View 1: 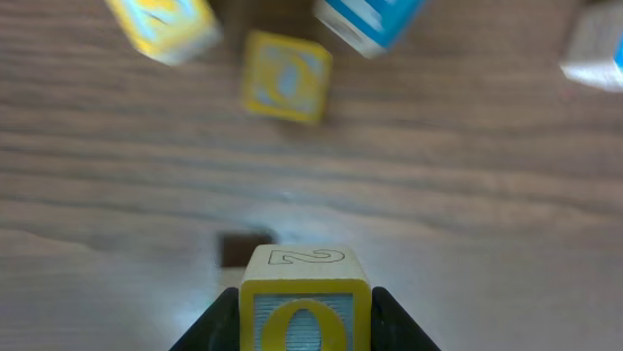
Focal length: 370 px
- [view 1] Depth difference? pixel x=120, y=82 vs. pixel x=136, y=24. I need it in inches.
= 1.2
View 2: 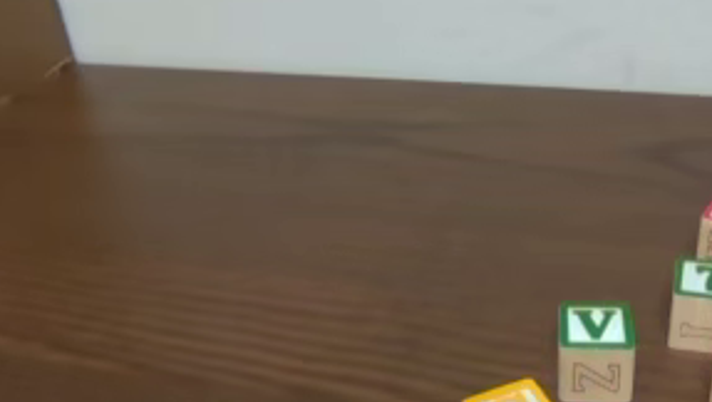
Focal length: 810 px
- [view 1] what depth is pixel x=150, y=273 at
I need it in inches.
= 7.4
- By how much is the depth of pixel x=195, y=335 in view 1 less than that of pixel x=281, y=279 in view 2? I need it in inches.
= 14.4
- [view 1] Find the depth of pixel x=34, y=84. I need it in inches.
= 6.4
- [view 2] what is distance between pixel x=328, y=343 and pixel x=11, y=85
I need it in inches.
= 18.3
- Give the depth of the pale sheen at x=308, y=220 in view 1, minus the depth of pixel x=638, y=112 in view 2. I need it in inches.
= -14.5
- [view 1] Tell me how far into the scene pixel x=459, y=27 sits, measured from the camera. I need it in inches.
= 7.0
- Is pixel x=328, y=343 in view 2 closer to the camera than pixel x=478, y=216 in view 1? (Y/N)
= N
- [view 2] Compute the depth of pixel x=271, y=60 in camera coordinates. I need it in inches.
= 27.6
